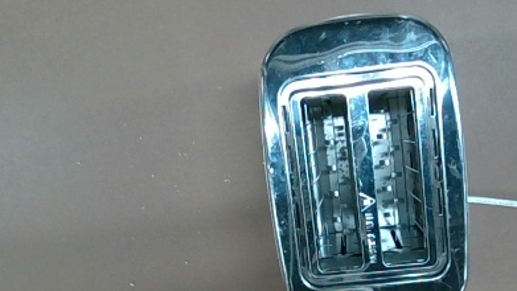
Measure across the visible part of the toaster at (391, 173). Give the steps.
Actual size ≈ 15.4 cm
Opposite edges: (269, 194), (464, 161)
Size in pixels = √((464 − 269)² + (194 − 161)²) = 198 px
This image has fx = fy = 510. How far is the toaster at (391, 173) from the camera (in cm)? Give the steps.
Distance = focal length × actual size ÷ size in pixels = 510 × 15.4 ÷ 198 = 39.7 cm
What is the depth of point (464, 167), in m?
0.40
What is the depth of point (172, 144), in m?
0.58
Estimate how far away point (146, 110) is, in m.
0.58
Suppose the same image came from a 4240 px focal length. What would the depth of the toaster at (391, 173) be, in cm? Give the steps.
Distance = focal length × actual size ÷ size in pixels = 4240 × 15.4 ÷ 198 = 329.8 cm
